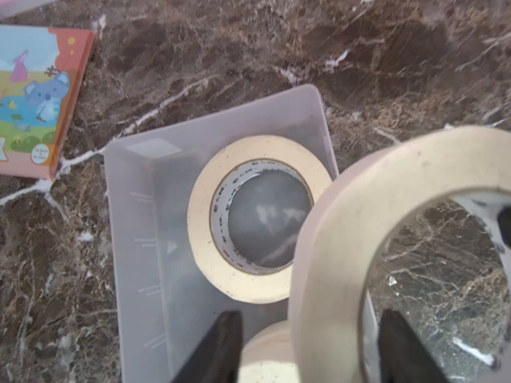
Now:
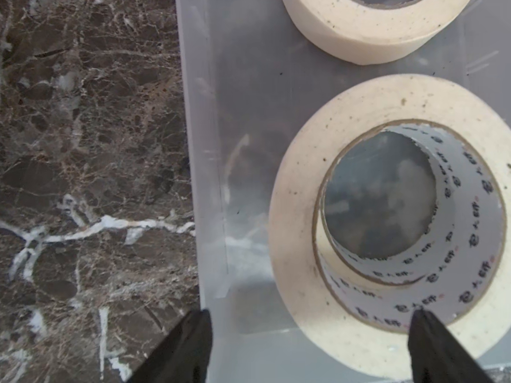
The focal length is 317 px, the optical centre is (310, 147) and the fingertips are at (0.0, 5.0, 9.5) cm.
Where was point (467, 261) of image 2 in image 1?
out of view
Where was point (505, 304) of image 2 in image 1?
out of view
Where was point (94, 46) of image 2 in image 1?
[85, 310]
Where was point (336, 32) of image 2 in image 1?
[234, 298]
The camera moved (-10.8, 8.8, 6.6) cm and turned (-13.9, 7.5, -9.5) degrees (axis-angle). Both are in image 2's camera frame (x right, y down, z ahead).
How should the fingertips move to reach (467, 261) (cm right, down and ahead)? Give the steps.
Match in image 1: out of view, so can't triangulate
Depth by eye ≈ 14.5 cm
Right of the camera ≈ 7.2 cm
Down from the camera ≈ 4.9 cm
Offset = (right, down, depth) - fingertips = (7.2, 4.9, 14.5) - (0.0, 5.0, 9.5) = (7.2, -0.1, 5.0) cm
Between the fingers? no
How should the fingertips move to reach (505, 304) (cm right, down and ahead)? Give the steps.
Match in image 1: out of view, so can't triangulate
Depth by eye ≈ 12.9 cm
Right of the camera ≈ 7.9 cm
Down from the camera ≈ 6.0 cm
Offset = (right, down, depth) - fingertips = (7.9, 6.0, 12.9) - (0.0, 5.0, 9.5) = (7.9, 1.0, 3.4) cm
Between the fingers? no
